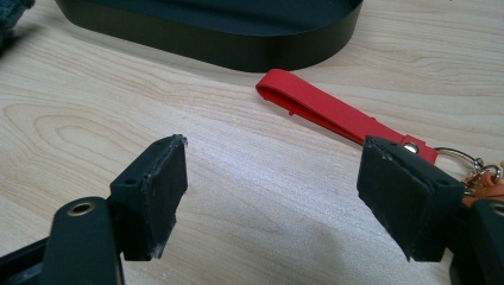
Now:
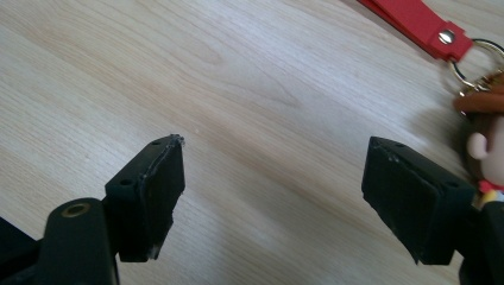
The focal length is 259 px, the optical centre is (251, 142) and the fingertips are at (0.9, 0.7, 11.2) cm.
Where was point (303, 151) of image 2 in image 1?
out of view
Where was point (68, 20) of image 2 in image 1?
[37, 164]
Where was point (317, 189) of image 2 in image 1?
out of view
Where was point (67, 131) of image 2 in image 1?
out of view
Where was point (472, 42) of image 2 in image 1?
[436, 151]
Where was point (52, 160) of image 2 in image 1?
out of view
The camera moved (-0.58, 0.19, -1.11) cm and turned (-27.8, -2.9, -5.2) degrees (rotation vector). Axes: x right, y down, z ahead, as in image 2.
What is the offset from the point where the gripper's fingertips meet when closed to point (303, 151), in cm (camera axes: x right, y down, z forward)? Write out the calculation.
Same point in image 1: out of view, so can't triangulate
Depth ≈ 13.4 cm
Right of the camera = (x - centre x) × depth / focal length = (303 - 251) × 13.4 / 259 = 2.7 cm
Down from the camera = (y - centre y) × depth / focal length = (151 - 142) × 13.4 / 259 = 0.5 cm
Offset = (right, down, depth) - fingertips = (2.7, 0.5, 13.4) - (0.9, 0.7, 11.2) = (1.8, -0.2, 2.2) cm
Between the fingers? no
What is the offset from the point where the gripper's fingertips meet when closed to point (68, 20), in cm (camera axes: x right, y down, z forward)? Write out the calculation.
Same point in image 1: (37, 164)
Lens distortion: small
Without the rotation = (37, 164) rotated by (27.8, 2.9, 5.2) degrees = (43, 13)
Parallax in x = 43 - 68 = -25 px
Pixels from centre = 43 - 251 = -208 px
Depth = (focal length × move right - pixels from centre × move ahead) / parallax = (259 × (-0.58) - (-208) × (-1.11)) / (-25) = (-150.22 - 230.88) / (-25) = -381.1 / (-25) = 15.2 cm
Right of the camera ≈ -10.9 cm
Down from the camera ≈ -7.2 cm
Offset = (right, down, depth) - fingertips = (-10.9, -7.2, 15.2) - (0.9, 0.7, 11.2) = (-11.8, -7.9, 4.0) cm
Between the fingers? no
